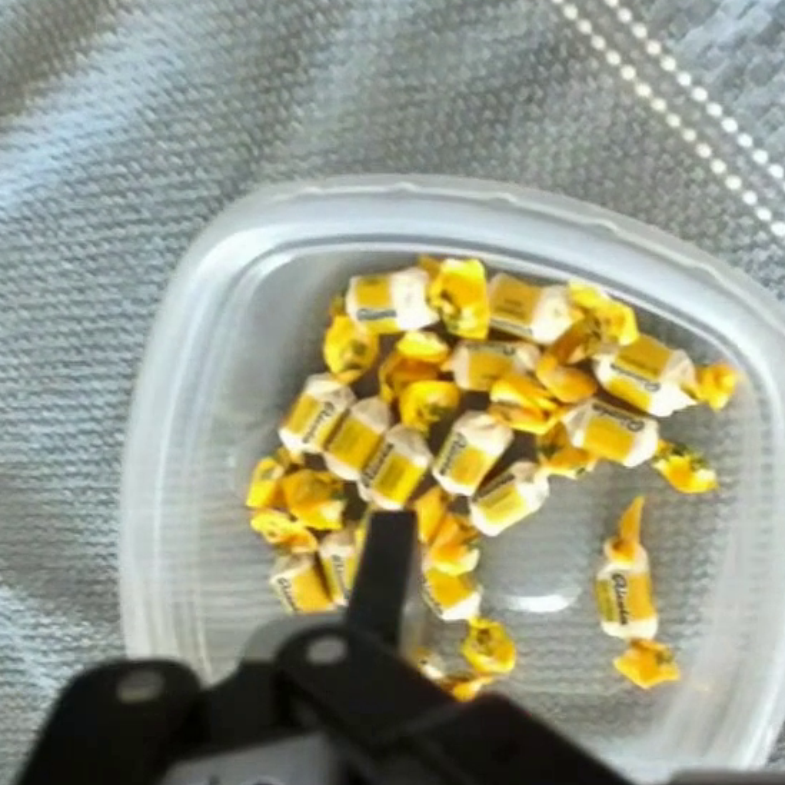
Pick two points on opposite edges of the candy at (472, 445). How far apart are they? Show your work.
Actual size ≈ 2.4 cm
Endpoints: (443, 485), (494, 418)
Size in the image = √((494 - 443)² + (485 - 418)²) = 84 px
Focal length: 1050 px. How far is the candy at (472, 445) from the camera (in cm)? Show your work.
Distance from the camera = focal length · actual size / size in the image = 1050 · 2.4 / 84 = 30.0 cm
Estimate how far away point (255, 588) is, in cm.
30.9
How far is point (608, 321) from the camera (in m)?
0.267
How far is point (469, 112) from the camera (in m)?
0.282
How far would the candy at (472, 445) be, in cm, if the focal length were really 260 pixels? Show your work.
Distance from the camera = focal length · actual size / size in the image = 260 · 2.4 / 84 = 7.4 cm
